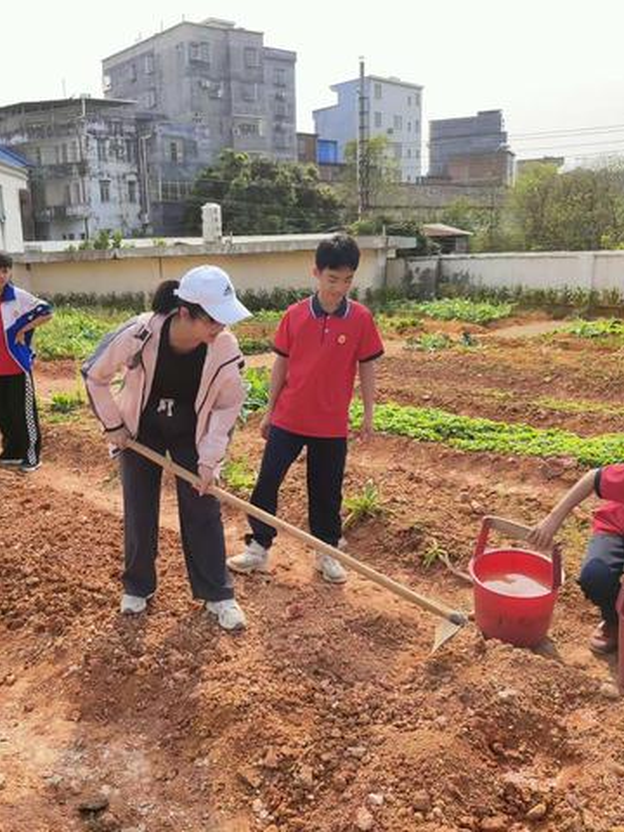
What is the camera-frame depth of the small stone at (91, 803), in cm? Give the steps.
Edges: (78, 811), (109, 801)
Actual span across the line of sight ≈ 11.2 cm
Span in the image = sqrt((109 - 78)^2 + (811 - 801)^2) = 33 px
Focal length ≈ 740 px
Depth = focal length * actual span / span in the image = 740 * 11.2 / 33 = 251.2 cm
